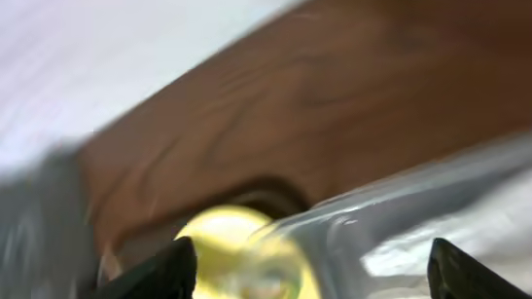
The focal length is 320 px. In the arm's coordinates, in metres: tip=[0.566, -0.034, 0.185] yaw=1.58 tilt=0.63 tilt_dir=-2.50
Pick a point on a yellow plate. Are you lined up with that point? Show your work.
Yellow plate: pixel (210, 243)
Going straight down, the gripper lands at: (395, 207)
Error right in the image ≈ -0.191 m
Error up in the image ≈ -0.048 m
Image right, in the arm's axes = (cos(yaw), sin(yaw)) = (cos(1.58), sin(1.58)) = (-0.009, 1.000)
Image up, in the arm's axes = (-sin(yaw), cos(yaw)) = (-1.000, -0.009)
Move = error right × image right + error up × image up = -0.191 × (-0.009, 1.000) + (-0.048) × (-1.000, -0.009) = (0.050, -0.191) m
Target = tip + move = (0.566, -0.034) + (0.050, -0.191) = (0.616, -0.225) m
Length of the move = √(0.050² + (-0.191)²) = 0.197 m
Lined up (within 0.02 m)? 0.197 ≥ 0.02, so no
